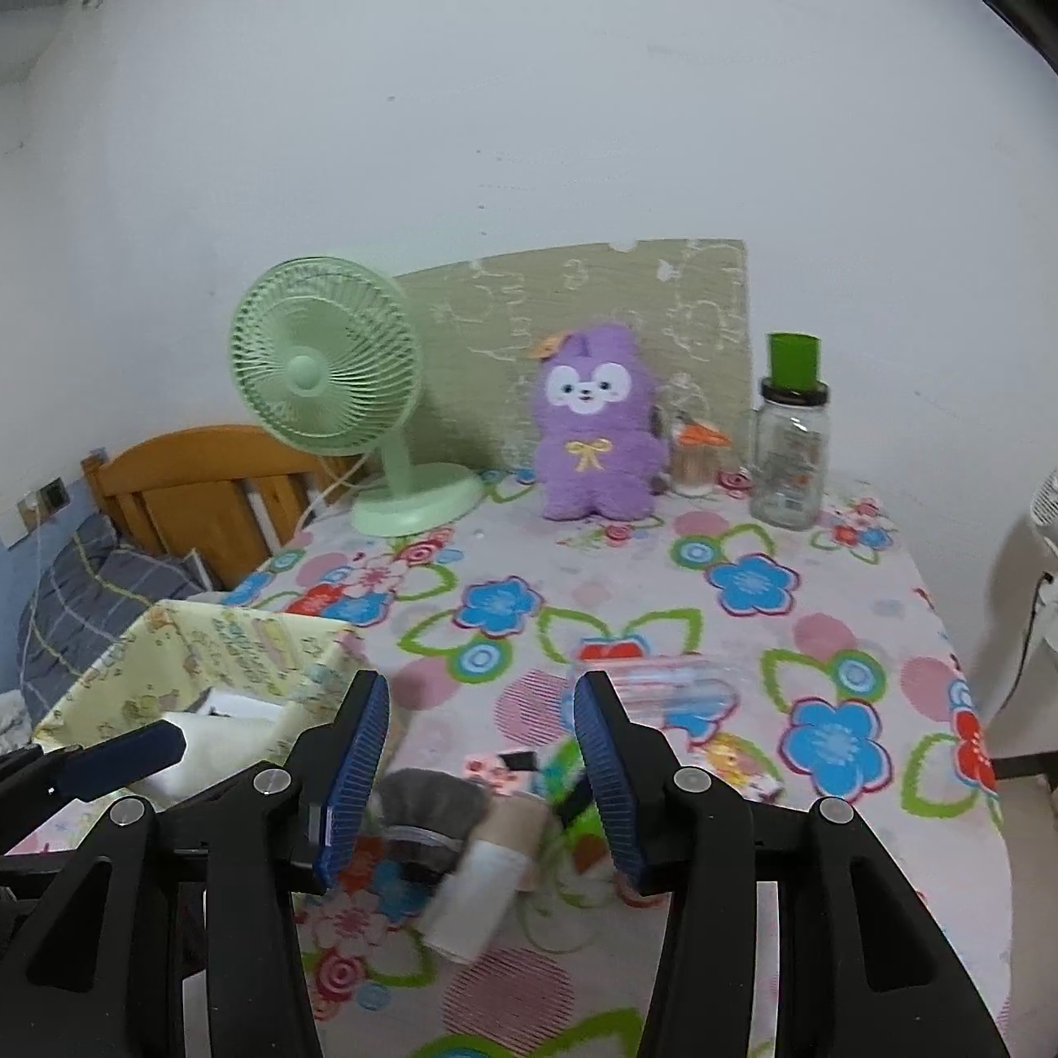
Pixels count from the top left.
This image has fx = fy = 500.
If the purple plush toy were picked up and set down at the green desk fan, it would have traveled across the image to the left.
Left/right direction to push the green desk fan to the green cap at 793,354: right.
